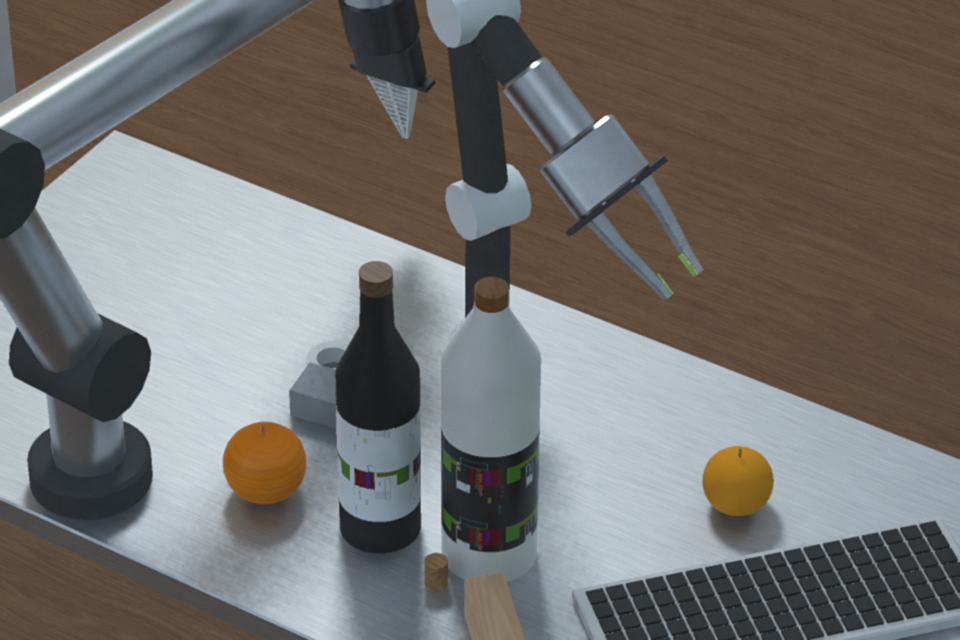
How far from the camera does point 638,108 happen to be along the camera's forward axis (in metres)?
4.85

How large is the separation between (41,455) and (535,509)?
0.47m

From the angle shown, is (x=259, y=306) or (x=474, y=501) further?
(x=259, y=306)

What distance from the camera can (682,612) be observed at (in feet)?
9.75

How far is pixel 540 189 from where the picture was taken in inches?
185.03

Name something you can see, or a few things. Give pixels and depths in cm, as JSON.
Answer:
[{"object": "keyboard", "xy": [793, 592], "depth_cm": 298.7}]

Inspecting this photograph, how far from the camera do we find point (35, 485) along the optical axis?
3081 millimetres

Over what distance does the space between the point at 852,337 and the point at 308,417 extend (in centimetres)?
142.9

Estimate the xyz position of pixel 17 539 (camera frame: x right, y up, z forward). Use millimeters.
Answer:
(-576, -274, 4135)

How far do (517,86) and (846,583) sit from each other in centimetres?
55.6

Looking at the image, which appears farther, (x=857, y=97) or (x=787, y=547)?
(x=857, y=97)

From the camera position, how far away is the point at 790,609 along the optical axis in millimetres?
2974

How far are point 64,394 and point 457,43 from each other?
495mm

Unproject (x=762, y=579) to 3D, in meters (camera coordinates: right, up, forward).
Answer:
(0.255, -0.235, 3.000)

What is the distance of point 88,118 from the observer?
9.333 feet

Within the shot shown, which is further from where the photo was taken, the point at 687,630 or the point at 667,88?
the point at 667,88

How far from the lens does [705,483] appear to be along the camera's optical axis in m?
3.07

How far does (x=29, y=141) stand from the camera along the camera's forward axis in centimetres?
278.7
